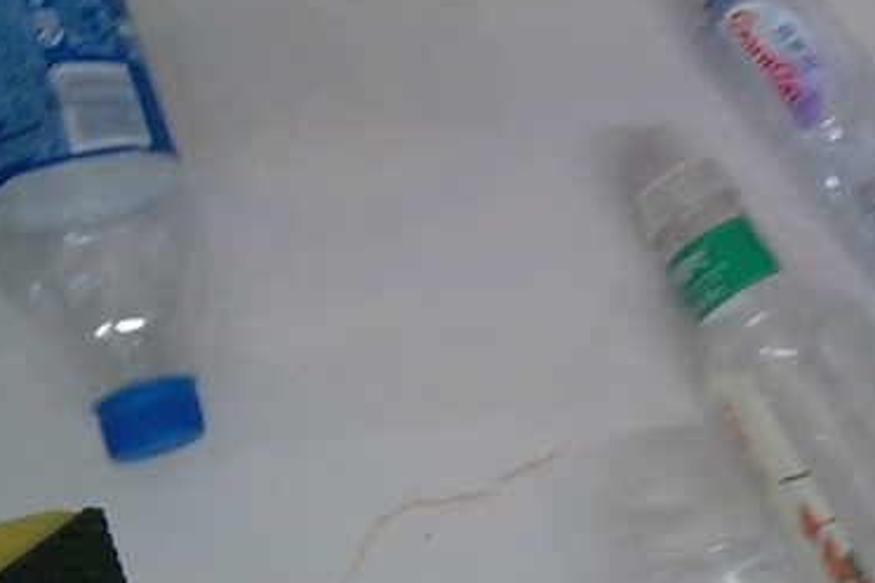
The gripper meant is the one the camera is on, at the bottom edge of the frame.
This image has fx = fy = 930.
How far left or right should I steer the arm to line up with the thin brownish crack at (x=436, y=501)?
left: 4.5 cm
What is the forward (approach-axis) distance from the jaw tips to the thin brownish crack at (x=436, y=501)?
18.4 cm
